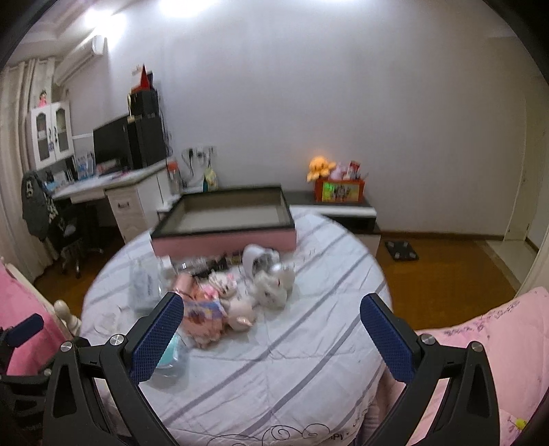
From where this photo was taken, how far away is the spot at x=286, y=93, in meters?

Roughly 1.21 meters

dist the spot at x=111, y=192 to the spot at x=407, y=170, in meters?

Roughly 2.17 meters

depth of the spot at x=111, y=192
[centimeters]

Roughly 109 centimeters

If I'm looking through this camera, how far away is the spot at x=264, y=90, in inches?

Roughly 48 inches

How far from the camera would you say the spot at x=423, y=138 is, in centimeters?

Roughly 121 centimeters

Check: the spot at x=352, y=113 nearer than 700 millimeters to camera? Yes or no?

No

